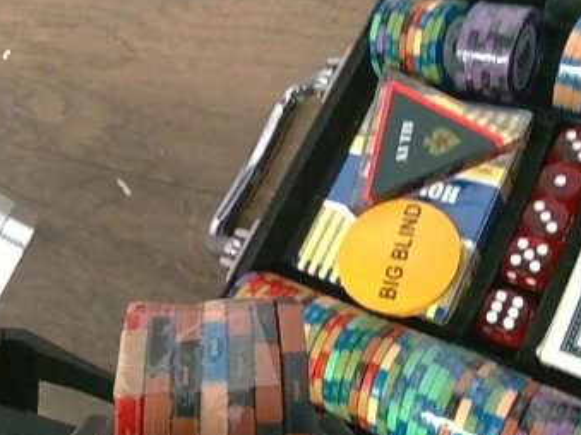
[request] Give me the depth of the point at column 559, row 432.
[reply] 8.2 in
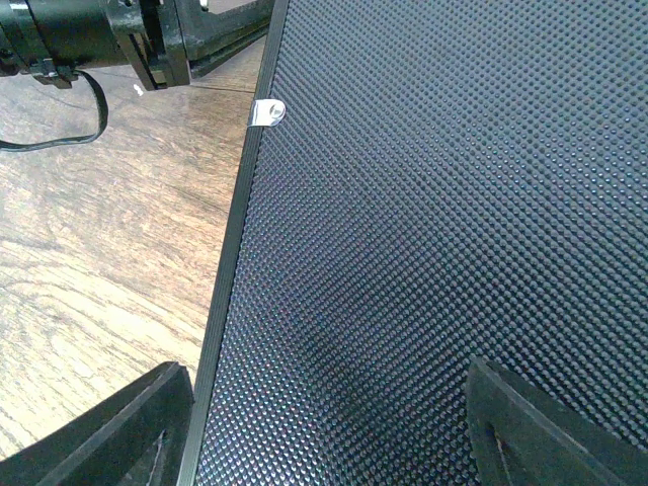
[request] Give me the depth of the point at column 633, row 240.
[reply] 3.8 in
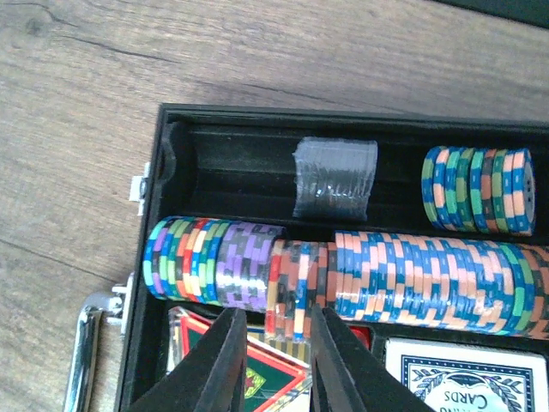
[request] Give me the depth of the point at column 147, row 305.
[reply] 5.8 in
